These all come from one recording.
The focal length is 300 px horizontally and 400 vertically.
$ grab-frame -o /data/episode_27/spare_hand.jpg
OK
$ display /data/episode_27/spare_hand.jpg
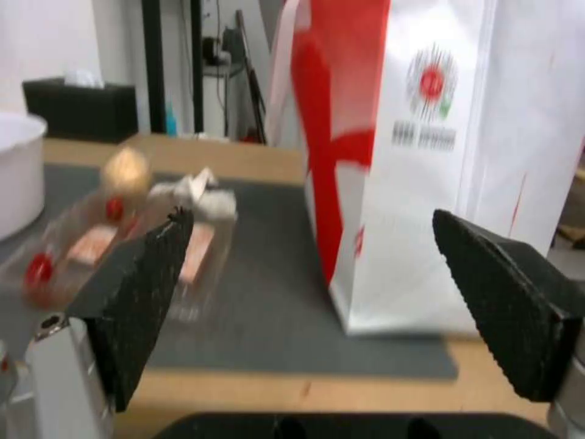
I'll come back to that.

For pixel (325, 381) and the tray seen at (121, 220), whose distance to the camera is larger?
The tray seen at (121, 220)

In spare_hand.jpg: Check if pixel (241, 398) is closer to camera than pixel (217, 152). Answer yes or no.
Yes

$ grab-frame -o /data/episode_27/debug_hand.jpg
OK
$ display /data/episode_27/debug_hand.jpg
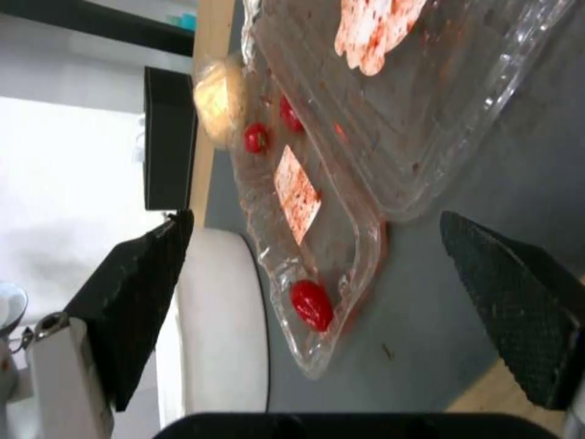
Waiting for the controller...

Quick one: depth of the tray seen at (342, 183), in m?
Around 0.187 m

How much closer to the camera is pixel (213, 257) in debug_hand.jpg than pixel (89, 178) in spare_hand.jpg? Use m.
0.262 m

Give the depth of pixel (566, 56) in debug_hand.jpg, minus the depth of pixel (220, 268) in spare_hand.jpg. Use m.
-0.286 m

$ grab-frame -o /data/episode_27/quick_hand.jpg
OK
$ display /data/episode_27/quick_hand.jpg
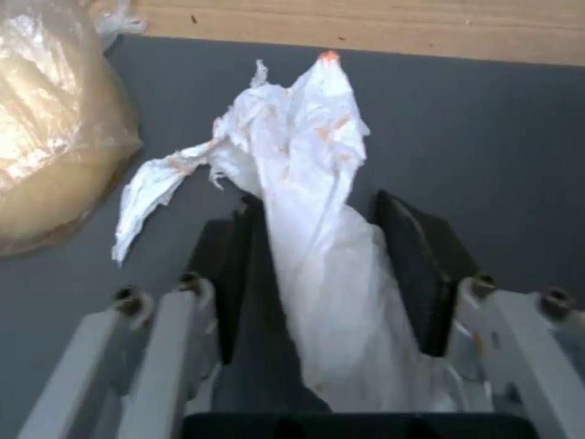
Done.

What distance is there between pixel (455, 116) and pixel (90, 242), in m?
Around 0.165 m

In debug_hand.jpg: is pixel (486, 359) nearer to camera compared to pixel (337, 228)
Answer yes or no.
Yes

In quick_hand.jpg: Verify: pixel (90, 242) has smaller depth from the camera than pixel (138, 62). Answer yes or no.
Yes

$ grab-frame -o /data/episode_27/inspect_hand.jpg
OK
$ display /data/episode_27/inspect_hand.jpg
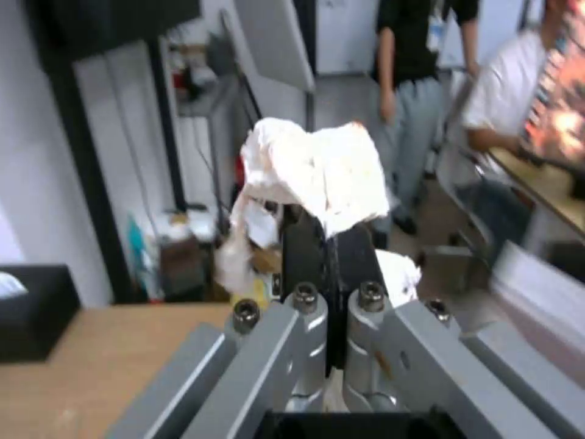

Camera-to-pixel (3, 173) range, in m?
Around 0.588 m

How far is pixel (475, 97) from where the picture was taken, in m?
Around 1.505 m

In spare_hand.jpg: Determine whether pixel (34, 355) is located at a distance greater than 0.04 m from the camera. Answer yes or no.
Yes

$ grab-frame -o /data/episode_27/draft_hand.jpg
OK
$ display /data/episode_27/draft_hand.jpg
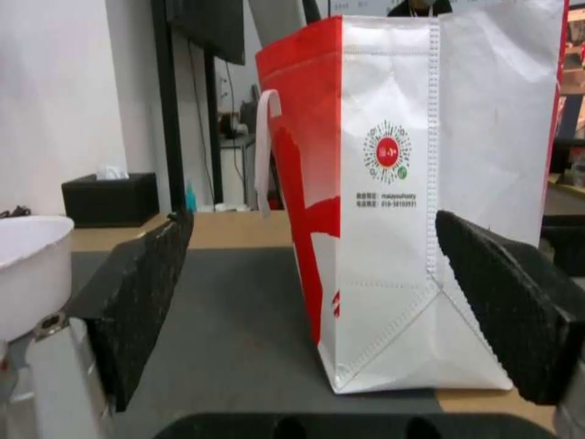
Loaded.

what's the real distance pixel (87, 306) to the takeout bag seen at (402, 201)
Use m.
Around 0.269 m

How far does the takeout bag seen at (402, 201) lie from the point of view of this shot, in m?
Around 0.290 m

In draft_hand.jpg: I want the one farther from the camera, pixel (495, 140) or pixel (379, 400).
Pixel (379, 400)

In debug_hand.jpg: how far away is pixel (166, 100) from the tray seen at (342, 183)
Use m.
Around 0.493 m

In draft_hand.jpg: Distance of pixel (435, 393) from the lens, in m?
Around 0.327 m

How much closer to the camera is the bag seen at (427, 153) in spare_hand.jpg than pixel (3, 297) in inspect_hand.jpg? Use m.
0.287 m

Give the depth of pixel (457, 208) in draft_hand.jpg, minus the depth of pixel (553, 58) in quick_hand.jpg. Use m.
0.138 m

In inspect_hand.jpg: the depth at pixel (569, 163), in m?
Around 0.912 m

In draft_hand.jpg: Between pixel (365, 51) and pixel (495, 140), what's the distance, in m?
Around 0.137 m

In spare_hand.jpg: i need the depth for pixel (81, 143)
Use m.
Around 0.702 m

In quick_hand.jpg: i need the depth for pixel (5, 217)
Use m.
Around 0.116 m

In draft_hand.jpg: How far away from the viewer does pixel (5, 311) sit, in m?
Around 0.387 m

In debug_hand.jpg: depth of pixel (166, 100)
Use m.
Around 0.566 m

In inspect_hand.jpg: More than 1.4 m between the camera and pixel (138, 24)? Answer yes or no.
No

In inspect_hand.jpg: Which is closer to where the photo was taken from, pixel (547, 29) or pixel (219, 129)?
Pixel (547, 29)

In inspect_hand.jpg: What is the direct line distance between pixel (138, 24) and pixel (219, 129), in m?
Around 1.075 m

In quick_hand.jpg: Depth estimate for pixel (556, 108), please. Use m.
Around 0.135 m

